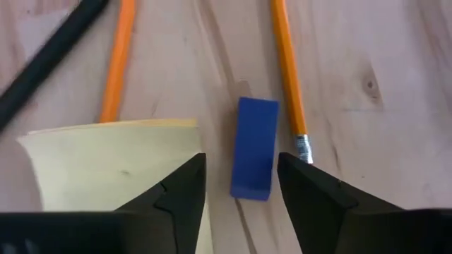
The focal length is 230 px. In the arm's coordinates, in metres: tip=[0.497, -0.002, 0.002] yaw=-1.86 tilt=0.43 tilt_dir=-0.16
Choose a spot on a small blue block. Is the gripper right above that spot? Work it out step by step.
Small blue block: at (255, 147)
Going straight down, the gripper lands at: (247, 165)
Error right in the image ~ 0.004 m
Error up in the image ~ 0.008 m
Image right, in the arm's axes = (cos(yaw), sin(yaw)) = (cos(-1.86), sin(-1.86)) = (-0.285, -0.958)
Image up, in the arm's axes = (-sin(yaw), cos(yaw)) = (0.958, -0.285)
Move = error right * image right + error up * image up = 0.004 * (-0.285, -0.958) + 0.008 * (0.958, -0.285) = (0.007, -0.006) m
Goal = tip + move = (0.497, -0.002) + (0.007, -0.006) = (0.504, -0.008) m
Length of the move = sqrt(0.007**2 + (-0.006)**2) = 0.009 m
Lined up (within 0.02 m)? 0.009 < 0.02, so yes
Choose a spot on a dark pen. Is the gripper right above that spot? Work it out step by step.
Dark pen: at (49, 57)
Going straight down, the gripper lands at: (247, 165)
Error right in the image ~ -0.100 m
Error up in the image ~ 0.054 m
Image right, in the arm's axes = (cos(yaw), sin(yaw)) = (cos(-1.86), sin(-1.86)) = (-0.285, -0.958)
Image up, in the arm's axes = (-sin(yaw), cos(yaw)) = (0.958, -0.285)
Move = error right * image right + error up * image up = -0.100 * (-0.285, -0.958) + 0.054 * (0.958, -0.285) = (0.080, 0.080) m
Goal = tip + move = (0.497, -0.002) + (0.080, 0.080) = (0.577, 0.078) m
Length of the move = sqrt(0.080**2 + 0.080**2) = 0.113 m
Lined up (within 0.02 m)? 0.113 >= 0.02, so no
